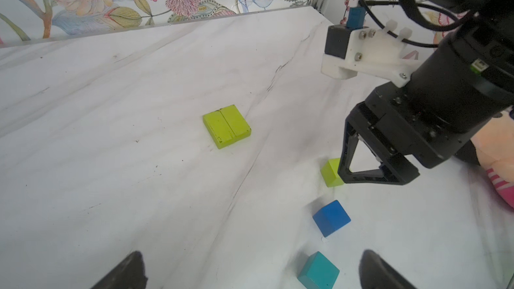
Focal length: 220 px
Prompt: A gripper heading camera-left to come level with the blue cube @ <331, 218> halts here. Which error is this, overshot or stopped short?
Response: Overshot

Prompt: If you rotated this photo by 180 degrees, would the blue cube @ <331, 218> be the lower of the two, compared with the teal cube @ <320, 272>?
Response: Yes

